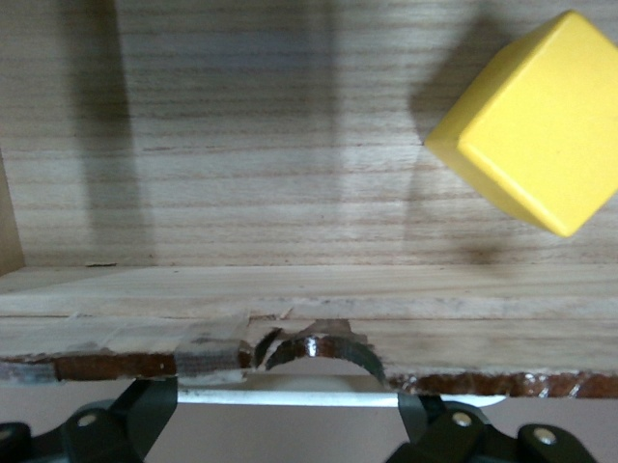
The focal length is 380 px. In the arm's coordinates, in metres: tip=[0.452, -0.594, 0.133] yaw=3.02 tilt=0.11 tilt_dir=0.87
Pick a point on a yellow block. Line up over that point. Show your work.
Yellow block: pixel (528, 135)
Spot straight below the gripper: (290, 368)
Error right in the image ≈ 0.082 m
Error up in the image ≈ 0.100 m
Image right, in the arm's axes = (cos(yaw), sin(yaw)) = (cos(3.02), sin(3.02)) = (-0.993, 0.121)
Image up, in the arm's axes = (-sin(yaw), cos(yaw)) = (-0.121, -0.993)
Move = error right × image right + error up × image up = 0.082 × (-0.993, 0.121) + 0.100 × (-0.121, -0.993) = (-0.094, -0.089) m
New position = tip + move = (0.452, -0.594) + (-0.094, -0.089) = (0.358, -0.683) m
Length of the move = √((-0.094)² + (-0.089)²) = 0.129 m
Lined up already (within 0.02 m)? 0.129 ≥ 0.02, so no
